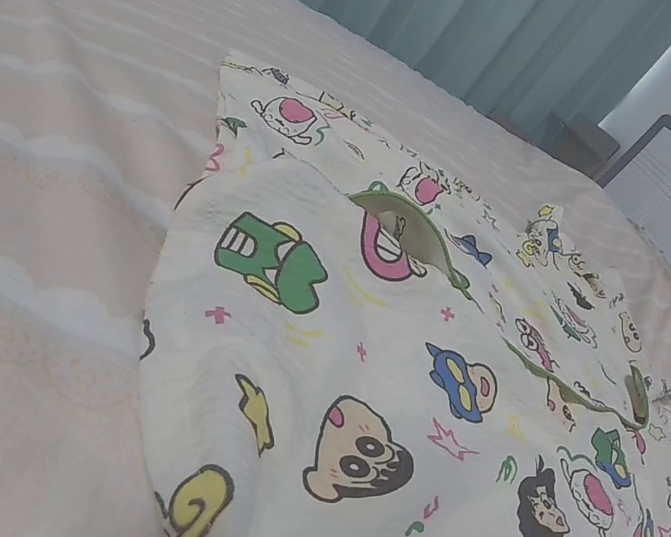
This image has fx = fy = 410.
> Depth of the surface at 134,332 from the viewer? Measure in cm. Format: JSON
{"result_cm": 11.8}
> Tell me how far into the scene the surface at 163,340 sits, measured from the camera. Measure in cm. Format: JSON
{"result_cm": 11.3}
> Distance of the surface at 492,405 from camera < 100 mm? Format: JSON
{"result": false}
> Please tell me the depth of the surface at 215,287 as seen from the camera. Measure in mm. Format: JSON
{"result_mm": 135}
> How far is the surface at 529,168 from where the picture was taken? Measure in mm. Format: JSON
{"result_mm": 948}
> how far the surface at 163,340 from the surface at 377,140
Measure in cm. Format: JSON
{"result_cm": 29.8}
